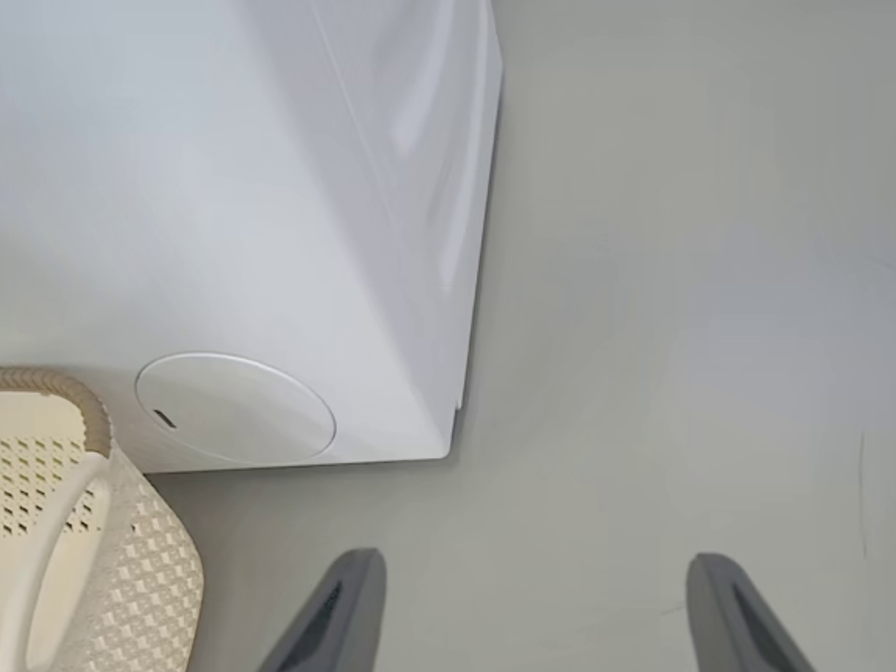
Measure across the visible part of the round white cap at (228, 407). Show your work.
True size ≈ 10.7 cm
Opposite edges: (138, 379), (331, 439)
Size in the image = √((331 - 138)² + (439 - 379)²) = 202 px
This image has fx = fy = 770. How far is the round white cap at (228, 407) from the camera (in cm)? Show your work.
Depth = focal length × true size / size in the image = 770 × 10.7 / 202 = 40.8 cm
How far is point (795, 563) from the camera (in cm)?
39.1
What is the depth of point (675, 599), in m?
0.394
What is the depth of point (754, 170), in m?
0.556
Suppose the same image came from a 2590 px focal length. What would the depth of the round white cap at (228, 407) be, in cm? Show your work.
Depth = focal length × true size / size in the image = 2590 × 10.7 / 202 = 137.2 cm
